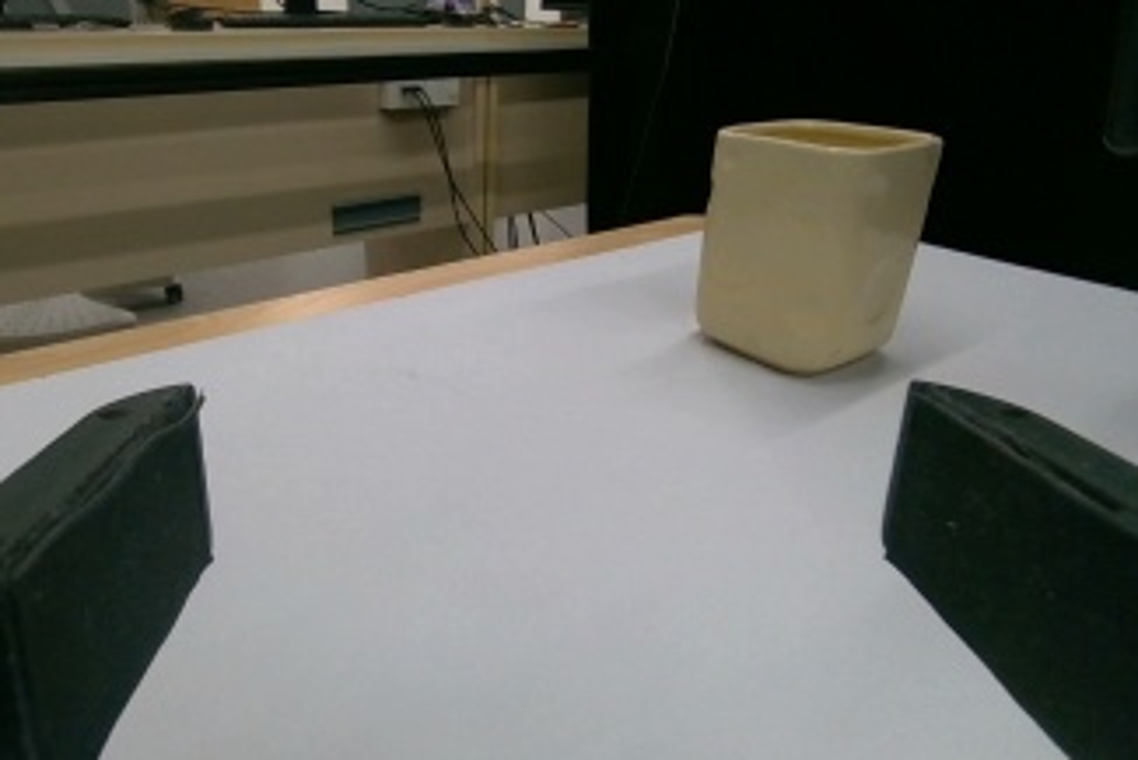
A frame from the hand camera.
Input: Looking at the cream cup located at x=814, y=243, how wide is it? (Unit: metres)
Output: Somewhere near 0.095m.
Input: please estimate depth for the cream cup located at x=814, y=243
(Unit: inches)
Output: Around 13.4in.
